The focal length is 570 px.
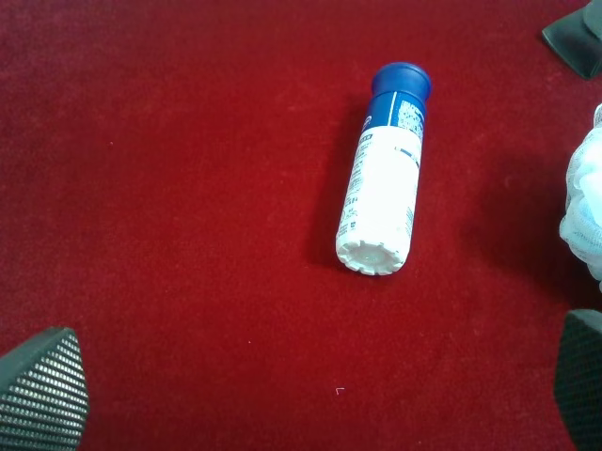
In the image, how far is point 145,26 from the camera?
1.788 feet

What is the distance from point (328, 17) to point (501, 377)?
370 millimetres

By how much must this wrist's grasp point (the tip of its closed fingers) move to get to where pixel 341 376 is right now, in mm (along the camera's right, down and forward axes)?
(20, 67, 245)

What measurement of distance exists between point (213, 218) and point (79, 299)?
10.7 cm

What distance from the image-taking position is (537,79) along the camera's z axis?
0.520 m

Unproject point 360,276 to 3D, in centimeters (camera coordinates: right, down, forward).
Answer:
(4.0, 3.5, 40.4)

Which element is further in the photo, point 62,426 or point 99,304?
point 99,304

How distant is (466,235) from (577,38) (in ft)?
0.787

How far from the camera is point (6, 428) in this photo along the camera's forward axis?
0.301 ft

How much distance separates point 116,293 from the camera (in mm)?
393

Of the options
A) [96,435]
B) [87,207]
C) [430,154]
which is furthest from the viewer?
[430,154]

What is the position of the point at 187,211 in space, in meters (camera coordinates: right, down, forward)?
(-0.088, -0.011, 0.432)

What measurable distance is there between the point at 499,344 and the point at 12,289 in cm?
32.8

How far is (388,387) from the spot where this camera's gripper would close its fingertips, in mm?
257

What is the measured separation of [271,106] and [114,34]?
0.565 ft

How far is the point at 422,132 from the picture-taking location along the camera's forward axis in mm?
444

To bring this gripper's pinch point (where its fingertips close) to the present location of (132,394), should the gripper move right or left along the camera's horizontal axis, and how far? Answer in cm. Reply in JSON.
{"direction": "left", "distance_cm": 10.9}

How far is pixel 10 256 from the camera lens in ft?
1.336

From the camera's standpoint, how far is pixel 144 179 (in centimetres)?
44.7

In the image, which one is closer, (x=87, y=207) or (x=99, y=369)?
(x=99, y=369)

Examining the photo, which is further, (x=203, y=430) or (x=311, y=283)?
(x=311, y=283)

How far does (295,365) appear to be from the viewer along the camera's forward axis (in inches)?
14.48

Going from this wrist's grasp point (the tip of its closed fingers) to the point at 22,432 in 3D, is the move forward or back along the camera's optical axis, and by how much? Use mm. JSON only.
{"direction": "back", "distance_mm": 24}

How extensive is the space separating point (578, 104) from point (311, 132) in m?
0.236

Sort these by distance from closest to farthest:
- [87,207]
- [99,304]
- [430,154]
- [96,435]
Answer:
[96,435] → [99,304] → [87,207] → [430,154]

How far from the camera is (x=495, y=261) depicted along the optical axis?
414 millimetres

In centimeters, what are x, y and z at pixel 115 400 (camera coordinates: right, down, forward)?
(-11.5, 10.6, 35.3)
